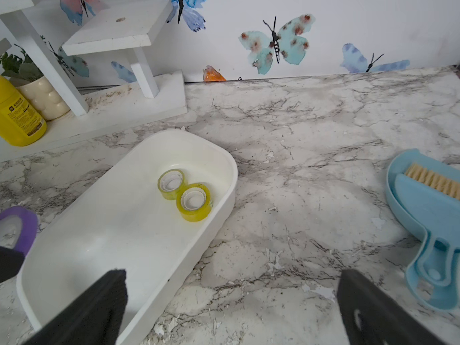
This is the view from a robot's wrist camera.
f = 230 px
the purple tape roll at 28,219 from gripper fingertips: 7.0 in.
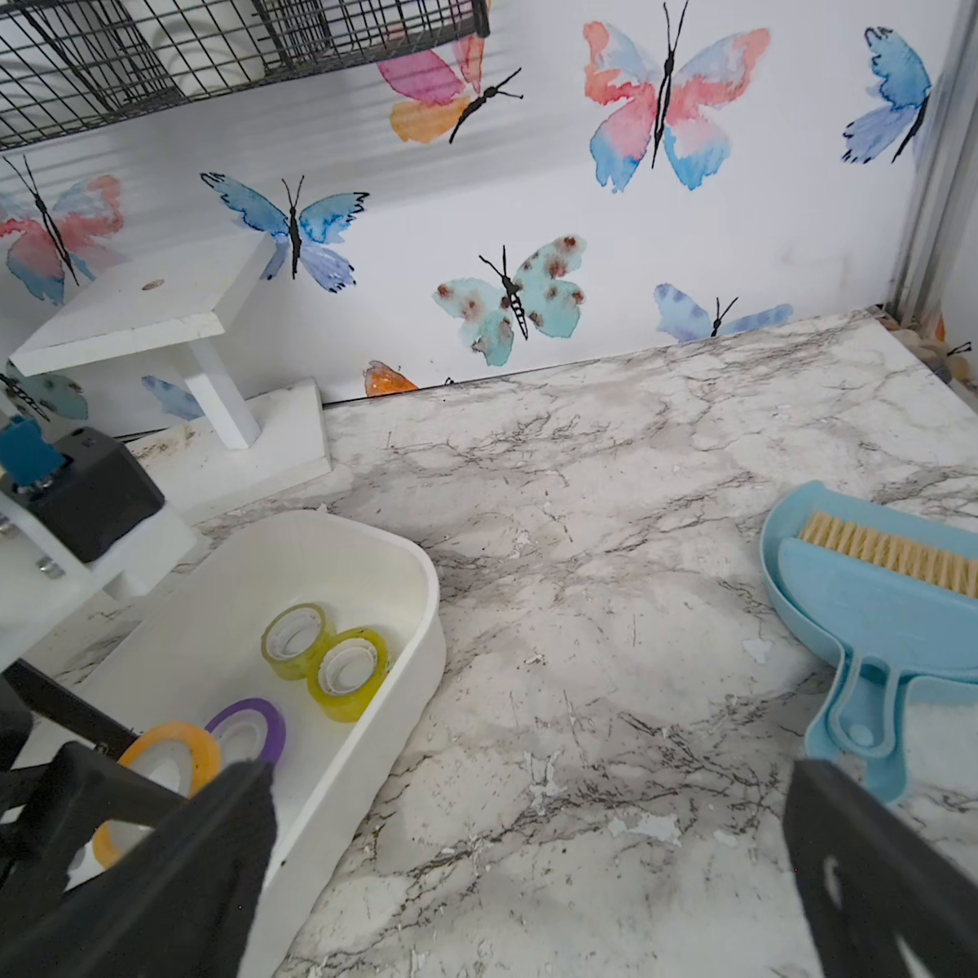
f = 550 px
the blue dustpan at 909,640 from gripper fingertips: 10.4 in.
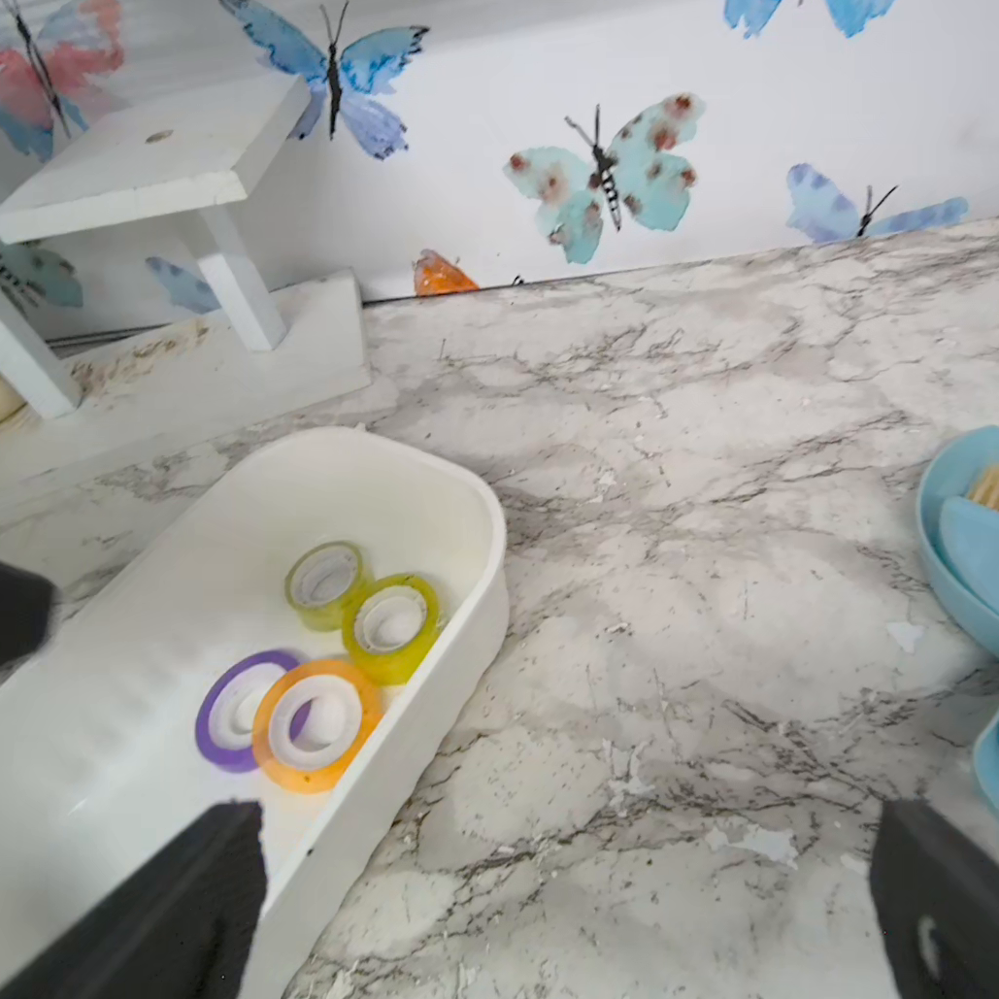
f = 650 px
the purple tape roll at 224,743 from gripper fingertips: 10.1 in.
